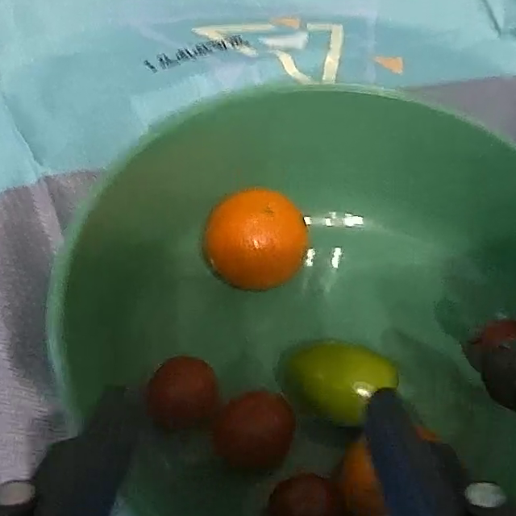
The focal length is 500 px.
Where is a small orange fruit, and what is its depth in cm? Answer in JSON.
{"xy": [256, 231], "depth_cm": 21.0}
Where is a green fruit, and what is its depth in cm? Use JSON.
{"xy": [337, 377], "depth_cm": 18.0}
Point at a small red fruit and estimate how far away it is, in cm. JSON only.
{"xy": [185, 384], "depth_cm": 18.1}
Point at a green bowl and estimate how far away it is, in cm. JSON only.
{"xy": [440, 231], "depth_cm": 23.5}
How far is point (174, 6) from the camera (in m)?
0.39
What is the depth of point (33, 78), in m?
0.33
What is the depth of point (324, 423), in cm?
19.3
